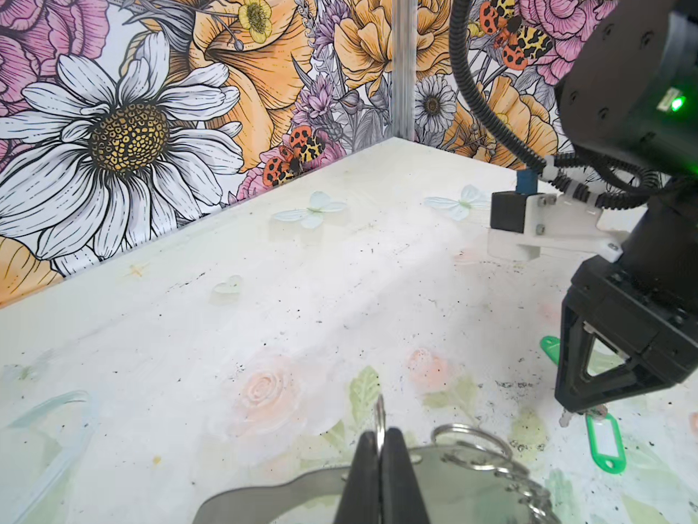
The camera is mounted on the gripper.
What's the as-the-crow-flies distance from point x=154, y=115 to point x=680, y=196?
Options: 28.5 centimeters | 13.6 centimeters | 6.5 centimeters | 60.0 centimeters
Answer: 60.0 centimeters
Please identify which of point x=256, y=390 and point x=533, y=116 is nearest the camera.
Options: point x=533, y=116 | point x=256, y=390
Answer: point x=256, y=390
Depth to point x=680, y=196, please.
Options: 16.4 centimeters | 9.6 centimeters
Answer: 16.4 centimeters
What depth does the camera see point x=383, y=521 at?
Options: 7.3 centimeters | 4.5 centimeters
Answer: 7.3 centimeters
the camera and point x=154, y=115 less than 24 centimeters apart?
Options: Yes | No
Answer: No
